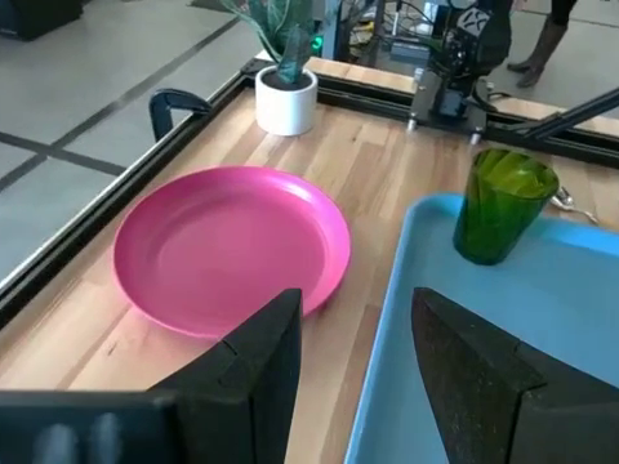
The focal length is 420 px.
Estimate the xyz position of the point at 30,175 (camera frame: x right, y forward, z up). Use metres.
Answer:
(-1.239, 1.887, 0.249)

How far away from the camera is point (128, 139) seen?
2.133 metres

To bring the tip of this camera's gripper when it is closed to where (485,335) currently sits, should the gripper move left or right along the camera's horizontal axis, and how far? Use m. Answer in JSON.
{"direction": "right", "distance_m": 0.019}

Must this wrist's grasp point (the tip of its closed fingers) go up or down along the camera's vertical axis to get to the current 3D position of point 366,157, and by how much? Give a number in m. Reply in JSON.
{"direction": "up", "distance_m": 0.133}

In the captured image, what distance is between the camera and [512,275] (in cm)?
48.0

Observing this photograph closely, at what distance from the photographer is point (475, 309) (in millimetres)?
442

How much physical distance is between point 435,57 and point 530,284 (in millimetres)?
387

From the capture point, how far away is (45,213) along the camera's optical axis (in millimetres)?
1726

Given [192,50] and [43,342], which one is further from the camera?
[192,50]

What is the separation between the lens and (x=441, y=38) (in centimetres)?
62.9

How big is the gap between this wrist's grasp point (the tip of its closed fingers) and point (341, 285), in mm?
353

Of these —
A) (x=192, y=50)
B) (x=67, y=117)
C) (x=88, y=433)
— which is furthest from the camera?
(x=192, y=50)

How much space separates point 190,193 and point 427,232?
0.300 metres

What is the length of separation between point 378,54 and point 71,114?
1687 millimetres

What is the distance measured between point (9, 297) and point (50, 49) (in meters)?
3.065

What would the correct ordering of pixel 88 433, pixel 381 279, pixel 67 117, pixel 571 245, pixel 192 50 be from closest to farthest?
pixel 88 433, pixel 381 279, pixel 571 245, pixel 67 117, pixel 192 50

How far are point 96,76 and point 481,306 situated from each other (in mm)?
2790

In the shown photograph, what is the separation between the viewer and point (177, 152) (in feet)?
2.009

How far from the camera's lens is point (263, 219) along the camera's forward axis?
51.7 centimetres

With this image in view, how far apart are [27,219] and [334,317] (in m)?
1.711

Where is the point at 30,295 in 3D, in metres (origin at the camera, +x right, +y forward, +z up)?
(-0.278, 0.423, -0.064)

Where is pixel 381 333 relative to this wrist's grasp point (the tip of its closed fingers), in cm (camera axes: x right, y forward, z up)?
(5.5, 29.1, -7.8)

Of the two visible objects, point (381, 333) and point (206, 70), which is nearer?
point (381, 333)

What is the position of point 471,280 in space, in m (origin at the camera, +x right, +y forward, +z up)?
(0.186, 0.472, -0.056)

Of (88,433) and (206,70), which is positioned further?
(206,70)

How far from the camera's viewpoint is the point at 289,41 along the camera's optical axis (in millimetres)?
570

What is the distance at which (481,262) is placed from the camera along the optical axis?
0.485 meters
